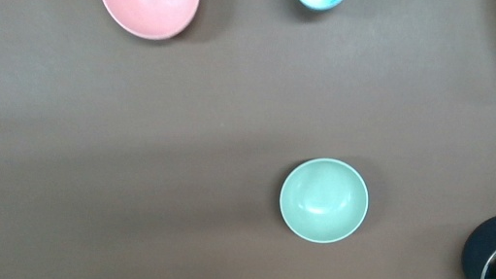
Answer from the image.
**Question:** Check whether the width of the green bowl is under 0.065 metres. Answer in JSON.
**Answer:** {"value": false}

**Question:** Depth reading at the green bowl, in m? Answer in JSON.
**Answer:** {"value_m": 0.624}

